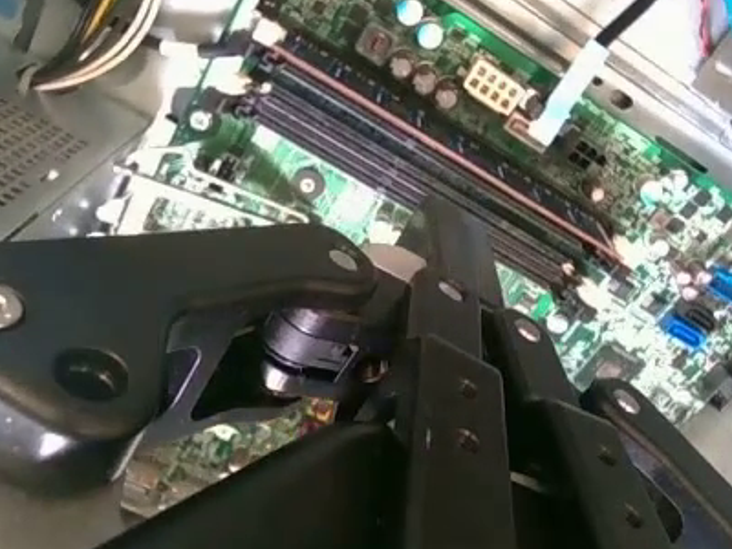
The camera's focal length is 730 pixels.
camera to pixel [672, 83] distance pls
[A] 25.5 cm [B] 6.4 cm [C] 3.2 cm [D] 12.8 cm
[A] 25.5 cm
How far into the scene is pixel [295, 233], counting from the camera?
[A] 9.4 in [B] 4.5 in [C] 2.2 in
[B] 4.5 in
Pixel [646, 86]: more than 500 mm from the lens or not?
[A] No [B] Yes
[A] No
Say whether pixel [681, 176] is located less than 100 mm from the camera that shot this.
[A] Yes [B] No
[B] No
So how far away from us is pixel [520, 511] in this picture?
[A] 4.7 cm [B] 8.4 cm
[B] 8.4 cm
